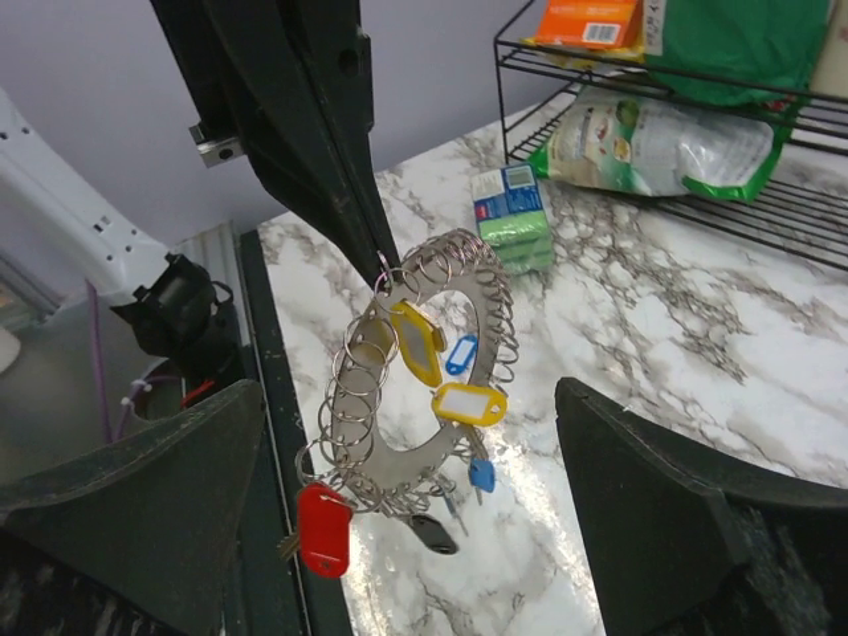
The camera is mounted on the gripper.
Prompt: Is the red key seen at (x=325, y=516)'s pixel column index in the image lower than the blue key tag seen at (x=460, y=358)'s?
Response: yes

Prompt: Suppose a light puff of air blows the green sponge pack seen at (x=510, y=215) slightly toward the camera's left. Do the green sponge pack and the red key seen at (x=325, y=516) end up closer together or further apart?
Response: closer together

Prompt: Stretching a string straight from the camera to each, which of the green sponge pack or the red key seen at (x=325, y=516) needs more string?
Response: the green sponge pack

